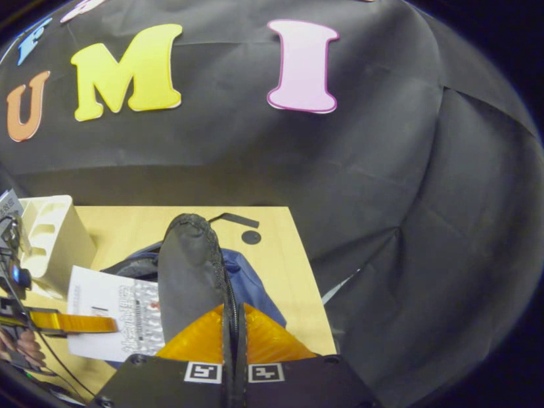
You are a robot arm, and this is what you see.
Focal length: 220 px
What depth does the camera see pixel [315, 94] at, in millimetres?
458 mm
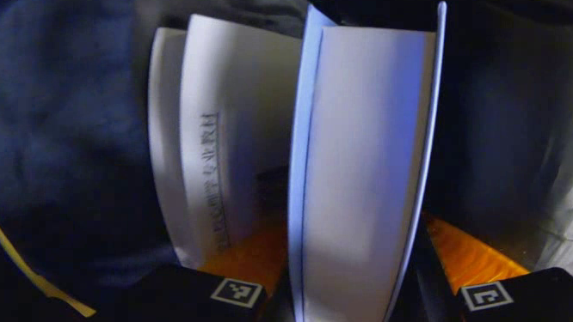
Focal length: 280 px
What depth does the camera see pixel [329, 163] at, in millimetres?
76 mm
